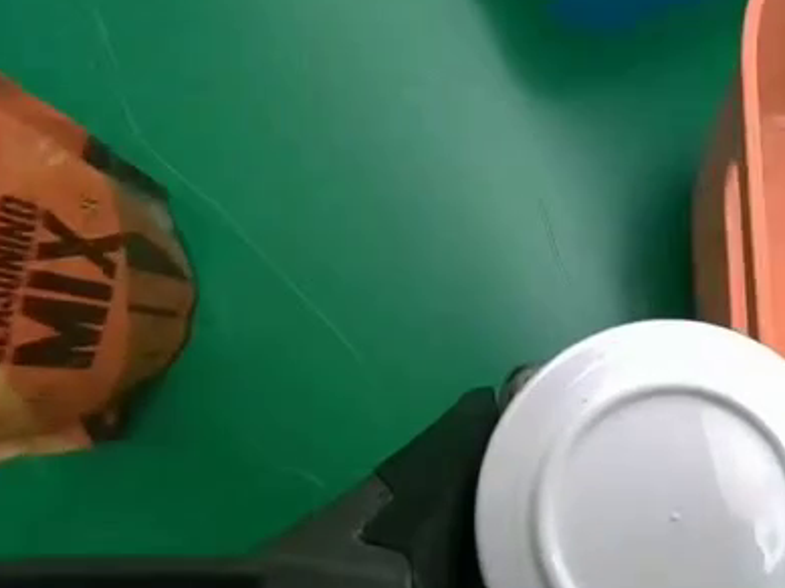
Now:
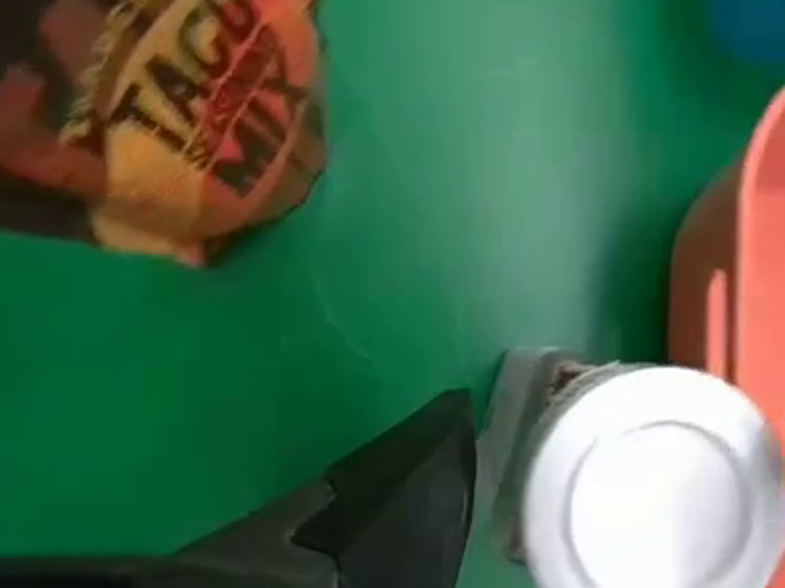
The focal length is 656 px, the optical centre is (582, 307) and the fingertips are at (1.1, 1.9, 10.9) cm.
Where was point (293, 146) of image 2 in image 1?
[129, 297]
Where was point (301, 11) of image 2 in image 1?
[58, 164]
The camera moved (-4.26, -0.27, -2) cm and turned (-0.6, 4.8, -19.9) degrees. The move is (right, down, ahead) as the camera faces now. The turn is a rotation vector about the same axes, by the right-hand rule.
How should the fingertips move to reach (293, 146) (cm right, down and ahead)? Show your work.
Match in image 1: (129, 297)
Lens distortion: small
Corrected for the turn = (129, 297) rotated by (0.6, -4.8, 19.9) degrees = (77, 116)
Parallax in x = 77 - 293 = -216 px
Pixels from centre = 77 - 582 = -505 px
Depth = (focal length · move right - pixels from centre · move ahead) / parallax = (656 · (-4.26) - (-505) · (-2)) / (-216) = (-2794.56 - 1010) / (-216) = -3804.56 / (-216) = 17.6 cm
Right of the camera = (x - centre x) · depth / focal length = (293 - 582) · 17.6 / 656 = -7.8 cm
Down from the camera = (y - centre y) · depth / focal length = (146 - 307) · 17.6 / 656 = -4.3 cm
From the fingertips = (right, down, depth) - fingertips = (-7.8, -4.3, 17.6) - (1.1, 1.9, 10.9) = (-8.9, -6.2, 6.7) cm
Between the fingers? no
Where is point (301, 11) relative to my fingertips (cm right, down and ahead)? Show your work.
Match in image 1: (58, 164)
Lens distortion: small
Corrected for the turn = (58, 164) rotated by (0.6, -4.8, 19.9) degrees = (50, -46)
Parallax in x = 50 - 301 = -251 px
Pixels from centre = 50 - 582 = -532 px
Depth = (focal length · move right - pixels from centre · move ahead) / parallax = (656 · (-4.26) - (-532) · (-2)) / (-251) = (-2794.56 - 1064) / (-251) = -3858.56 / (-251) = 15.4 cm
Right of the camera = (x - centre x) · depth / focal length = (301 - 582) · 15.4 / 656 = -6.6 cm
Down from the camera = (y - centre y) · depth / focal length = (11 - 307) · 15.4 / 656 = -6.9 cm
From the fingertips = (right, down, depth) - fingertips = (-6.6, -6.9, 15.4) - (1.1, 1.9, 10.9) = (-7.7, -8.8, 4.5) cm
Between the fingers? no
